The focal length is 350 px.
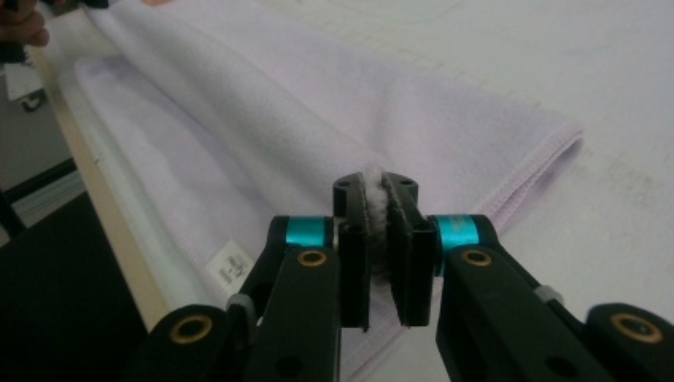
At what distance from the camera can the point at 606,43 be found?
249mm

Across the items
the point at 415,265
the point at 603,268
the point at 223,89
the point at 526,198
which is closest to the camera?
the point at 415,265

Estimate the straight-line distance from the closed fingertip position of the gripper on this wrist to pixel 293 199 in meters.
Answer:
0.063

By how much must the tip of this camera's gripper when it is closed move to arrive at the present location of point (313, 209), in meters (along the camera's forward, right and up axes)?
(0.050, -0.019, -0.002)

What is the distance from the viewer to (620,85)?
21.8 cm

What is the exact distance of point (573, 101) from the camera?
0.215m

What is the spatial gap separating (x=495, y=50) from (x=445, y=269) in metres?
0.251

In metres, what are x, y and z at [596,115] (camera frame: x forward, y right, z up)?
(0.204, 0.155, 0.045)

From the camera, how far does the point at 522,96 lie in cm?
22.5

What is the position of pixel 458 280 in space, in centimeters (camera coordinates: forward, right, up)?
(6.4, 2.3, -1.7)

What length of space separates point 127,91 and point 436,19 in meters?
0.285

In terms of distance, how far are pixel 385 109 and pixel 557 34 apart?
0.160 metres

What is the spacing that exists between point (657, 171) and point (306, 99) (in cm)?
21.0

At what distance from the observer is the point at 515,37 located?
27.2cm

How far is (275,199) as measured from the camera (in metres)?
0.173

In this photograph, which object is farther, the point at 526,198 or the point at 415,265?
the point at 526,198

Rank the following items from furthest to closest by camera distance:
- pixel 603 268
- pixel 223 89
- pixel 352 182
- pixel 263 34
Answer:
pixel 263 34, pixel 223 89, pixel 603 268, pixel 352 182

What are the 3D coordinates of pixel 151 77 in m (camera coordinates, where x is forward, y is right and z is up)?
(0.256, -0.138, 0.085)

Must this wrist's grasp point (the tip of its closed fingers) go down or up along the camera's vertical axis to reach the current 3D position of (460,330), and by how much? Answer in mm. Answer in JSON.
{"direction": "down", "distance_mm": 20}

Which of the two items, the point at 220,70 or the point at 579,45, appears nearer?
the point at 220,70

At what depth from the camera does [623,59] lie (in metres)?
0.233

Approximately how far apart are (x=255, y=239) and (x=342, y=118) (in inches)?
4.03

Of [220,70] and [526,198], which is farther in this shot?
[220,70]

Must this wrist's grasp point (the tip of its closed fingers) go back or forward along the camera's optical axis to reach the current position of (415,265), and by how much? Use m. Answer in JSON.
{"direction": "back", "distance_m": 0.036}

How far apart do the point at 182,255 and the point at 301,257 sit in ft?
0.456

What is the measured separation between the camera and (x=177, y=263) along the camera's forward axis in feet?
0.594

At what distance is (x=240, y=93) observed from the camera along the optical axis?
0.640ft
